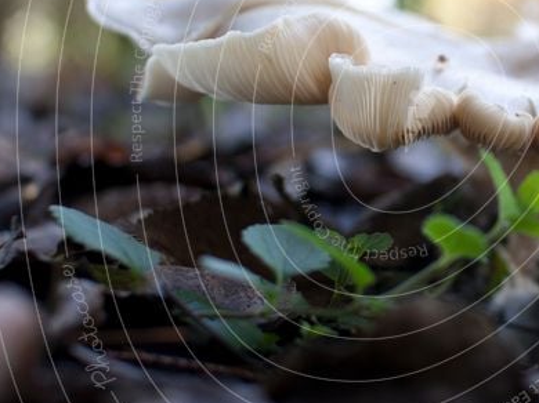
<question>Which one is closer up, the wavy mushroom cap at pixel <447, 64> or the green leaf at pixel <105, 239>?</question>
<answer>Should be the green leaf.</answer>
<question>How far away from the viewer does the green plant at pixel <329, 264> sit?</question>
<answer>Around 0.205 m.</answer>
